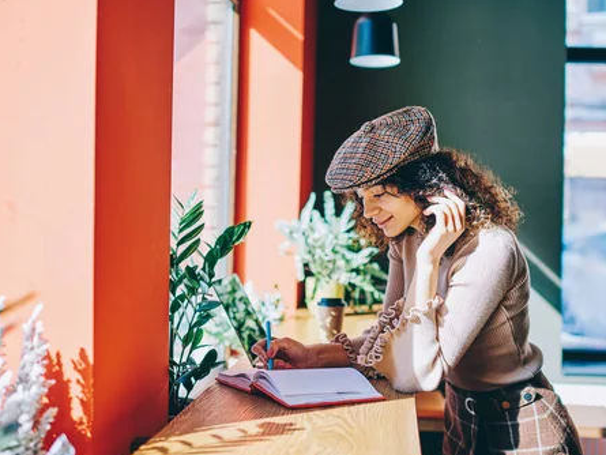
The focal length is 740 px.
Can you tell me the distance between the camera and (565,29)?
4.34 metres

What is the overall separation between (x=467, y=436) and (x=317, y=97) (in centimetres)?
294

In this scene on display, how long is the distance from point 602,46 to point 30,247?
13.1 feet

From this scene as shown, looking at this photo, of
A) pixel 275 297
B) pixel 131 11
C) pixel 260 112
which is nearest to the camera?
pixel 131 11

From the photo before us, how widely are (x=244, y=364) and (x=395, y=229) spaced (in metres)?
0.76

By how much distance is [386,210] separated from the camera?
1864 millimetres

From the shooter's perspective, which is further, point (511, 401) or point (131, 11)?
point (511, 401)

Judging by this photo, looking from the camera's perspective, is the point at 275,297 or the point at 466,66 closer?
the point at 275,297

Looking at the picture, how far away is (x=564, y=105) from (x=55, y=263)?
12.0ft

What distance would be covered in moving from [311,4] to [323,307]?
202 centimetres

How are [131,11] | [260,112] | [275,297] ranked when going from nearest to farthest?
[131,11] < [275,297] < [260,112]

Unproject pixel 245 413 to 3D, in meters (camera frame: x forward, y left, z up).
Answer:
(1.65, 0.13, -0.41)

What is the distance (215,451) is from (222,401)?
38 centimetres

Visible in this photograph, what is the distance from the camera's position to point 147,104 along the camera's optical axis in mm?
1641

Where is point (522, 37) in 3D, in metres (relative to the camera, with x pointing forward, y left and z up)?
(4.35, -1.27, 1.10)

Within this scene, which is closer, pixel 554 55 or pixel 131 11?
pixel 131 11

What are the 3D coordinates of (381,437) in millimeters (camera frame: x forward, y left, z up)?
(1475, -157, -418)

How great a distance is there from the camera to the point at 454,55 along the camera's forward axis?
440cm

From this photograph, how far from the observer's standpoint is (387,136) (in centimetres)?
178

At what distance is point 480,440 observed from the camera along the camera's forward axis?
6.15 feet

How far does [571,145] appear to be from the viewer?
4525 mm

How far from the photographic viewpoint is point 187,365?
1.96 metres

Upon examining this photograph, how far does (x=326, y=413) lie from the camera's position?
1647mm
